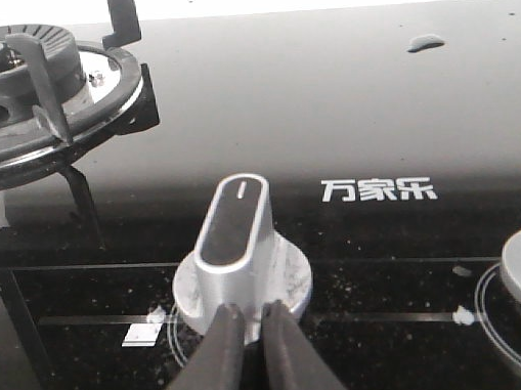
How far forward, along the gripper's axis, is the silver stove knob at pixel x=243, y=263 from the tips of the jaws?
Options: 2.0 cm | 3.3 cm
2.0 cm
